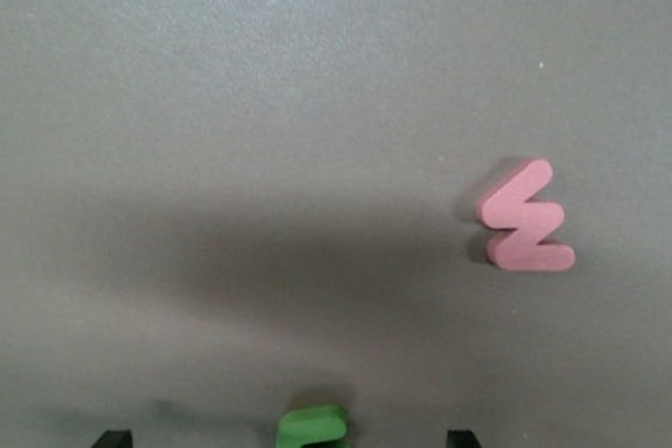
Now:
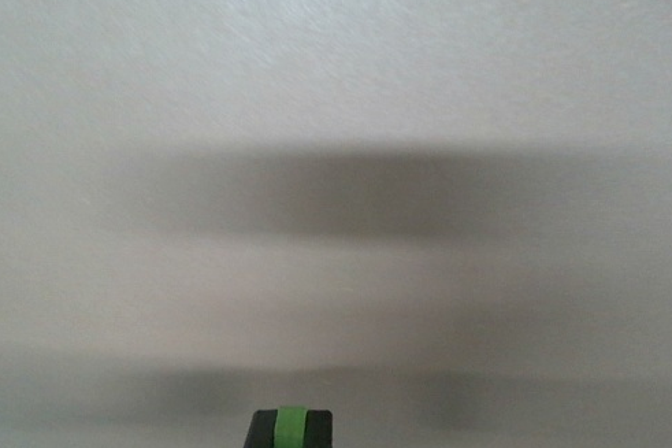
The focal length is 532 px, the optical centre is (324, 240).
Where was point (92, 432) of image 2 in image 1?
out of view
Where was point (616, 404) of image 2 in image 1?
[326, 242]
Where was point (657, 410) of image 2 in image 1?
[371, 258]
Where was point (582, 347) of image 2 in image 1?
[294, 158]
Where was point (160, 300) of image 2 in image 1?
out of view
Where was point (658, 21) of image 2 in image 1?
out of view
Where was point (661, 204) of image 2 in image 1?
out of view
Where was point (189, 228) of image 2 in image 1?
out of view
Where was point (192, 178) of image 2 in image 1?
out of view
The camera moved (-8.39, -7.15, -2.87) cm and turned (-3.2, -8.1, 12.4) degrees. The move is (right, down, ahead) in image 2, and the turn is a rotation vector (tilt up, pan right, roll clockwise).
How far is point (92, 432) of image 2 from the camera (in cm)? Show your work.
In image 1: out of view, so can't triangulate
Estimated depth ≈ 20.7 cm
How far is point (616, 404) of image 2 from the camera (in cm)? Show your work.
In image 1: (326, 242)
Lens distortion: small
Corrected for the turn = (326, 242) rotated by (3.2, 8.1, -12.4) degrees = (398, 204)
Shift in x = 398 - 616 = -218 px
Pixels from centre = 398 - 324 = 74 px
Depth = (focal length · move right - pixels from centre · move ahead) / shift = (532 · (-8.39) - 74 · (-2.87)) / (-218) = (-4463.48 - (-212.38)) / (-218) = -4251.1 / (-218) = 19.5 cm
